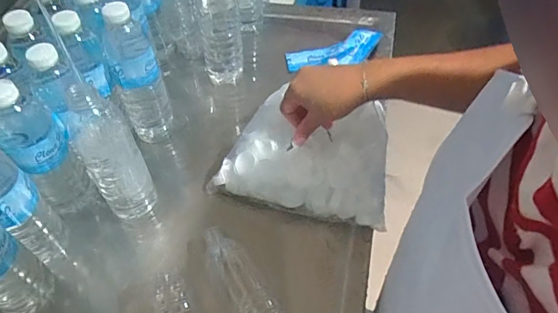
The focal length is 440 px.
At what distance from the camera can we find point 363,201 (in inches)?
21.21

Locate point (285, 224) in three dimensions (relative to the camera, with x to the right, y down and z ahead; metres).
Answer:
(0.009, 0.090, 0.580)

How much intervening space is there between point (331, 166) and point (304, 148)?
0.046 metres

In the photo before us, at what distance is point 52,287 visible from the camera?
1.693ft

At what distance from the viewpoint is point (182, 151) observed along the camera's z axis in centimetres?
67.8

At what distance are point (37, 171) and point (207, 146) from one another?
258mm

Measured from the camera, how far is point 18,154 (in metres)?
0.468

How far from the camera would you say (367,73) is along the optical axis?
0.496 metres

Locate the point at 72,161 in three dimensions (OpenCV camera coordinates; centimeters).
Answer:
(-25.7, 0.7, 53.8)

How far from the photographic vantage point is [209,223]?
57.7cm

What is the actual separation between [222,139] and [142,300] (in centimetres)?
28.7

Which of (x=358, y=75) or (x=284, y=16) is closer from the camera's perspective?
(x=358, y=75)

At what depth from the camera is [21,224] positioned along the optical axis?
460mm

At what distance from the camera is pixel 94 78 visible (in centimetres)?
55.8

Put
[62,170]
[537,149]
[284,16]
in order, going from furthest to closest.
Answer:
[284,16]
[62,170]
[537,149]

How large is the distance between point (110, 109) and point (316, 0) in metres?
1.344

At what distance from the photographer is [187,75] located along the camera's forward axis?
0.766m

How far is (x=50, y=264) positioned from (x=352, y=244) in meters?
0.373

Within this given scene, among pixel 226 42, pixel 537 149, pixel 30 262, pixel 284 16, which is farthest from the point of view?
pixel 284 16

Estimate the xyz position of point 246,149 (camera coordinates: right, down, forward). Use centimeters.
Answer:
(-4.3, -0.9, 58.2)

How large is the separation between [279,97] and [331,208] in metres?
0.181

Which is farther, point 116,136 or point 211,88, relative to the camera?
point 211,88
